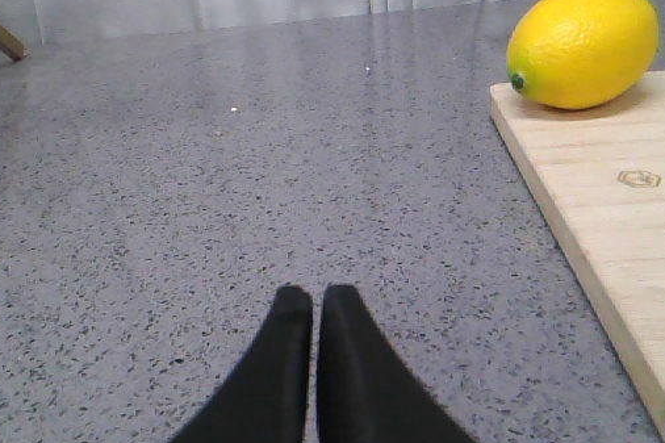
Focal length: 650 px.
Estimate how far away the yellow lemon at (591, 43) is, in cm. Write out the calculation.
Real span ≈ 7.5 cm
Endpoints: (509, 43), (657, 43)
Span in pixels = 657 - 509 = 148 px
Depth = focal length · real span / span in pixels = 650 · 7.5 / 148 = 32.9 cm
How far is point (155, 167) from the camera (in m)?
0.397
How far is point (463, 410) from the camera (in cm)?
20.3
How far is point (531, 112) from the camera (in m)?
0.365
